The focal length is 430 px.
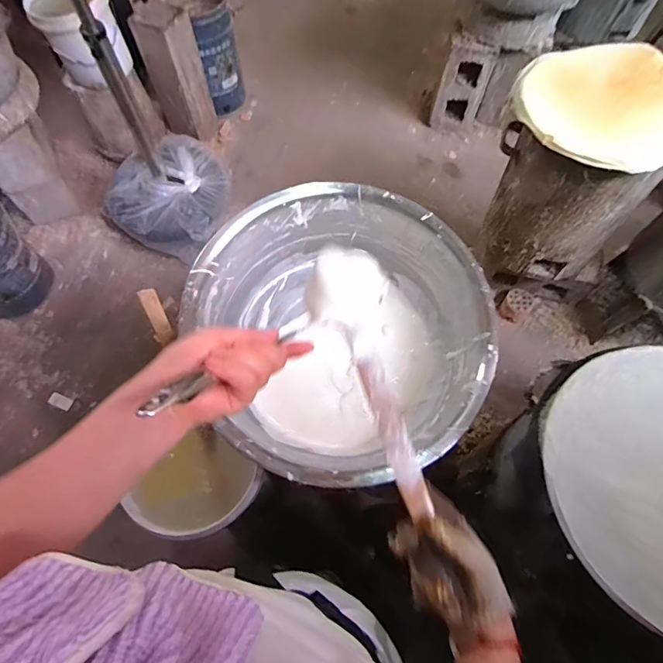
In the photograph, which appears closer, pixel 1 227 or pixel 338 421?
pixel 338 421

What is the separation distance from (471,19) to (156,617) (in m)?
2.055

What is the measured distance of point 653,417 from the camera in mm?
597

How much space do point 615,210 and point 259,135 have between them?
1518mm

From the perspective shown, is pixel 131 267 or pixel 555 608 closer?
pixel 555 608

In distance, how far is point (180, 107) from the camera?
5.994ft

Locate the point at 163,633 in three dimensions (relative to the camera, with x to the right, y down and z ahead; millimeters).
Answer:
(-86, 155, 222)

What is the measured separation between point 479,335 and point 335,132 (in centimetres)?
154.5

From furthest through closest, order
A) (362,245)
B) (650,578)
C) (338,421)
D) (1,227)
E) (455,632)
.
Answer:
(1,227) → (362,245) → (338,421) → (650,578) → (455,632)

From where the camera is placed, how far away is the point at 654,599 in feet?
1.711

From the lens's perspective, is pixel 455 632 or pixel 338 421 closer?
pixel 455 632

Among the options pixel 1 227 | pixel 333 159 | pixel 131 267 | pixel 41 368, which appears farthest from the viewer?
pixel 333 159

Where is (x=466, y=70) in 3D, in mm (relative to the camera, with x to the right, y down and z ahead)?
(554, -1069, 1771)

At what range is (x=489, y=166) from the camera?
1.962m

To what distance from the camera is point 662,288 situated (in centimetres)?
129.3

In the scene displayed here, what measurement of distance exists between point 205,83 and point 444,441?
1820mm

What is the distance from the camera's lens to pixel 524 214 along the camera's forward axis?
4.151 ft

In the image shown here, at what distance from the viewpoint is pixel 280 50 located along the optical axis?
2256 mm

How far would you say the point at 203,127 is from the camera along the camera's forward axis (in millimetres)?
1913

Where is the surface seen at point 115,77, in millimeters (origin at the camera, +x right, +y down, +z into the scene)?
(-654, -766, 1305)

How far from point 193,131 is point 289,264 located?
1.298 metres

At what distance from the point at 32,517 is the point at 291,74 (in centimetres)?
232.7

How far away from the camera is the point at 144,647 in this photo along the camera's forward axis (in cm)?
20.9
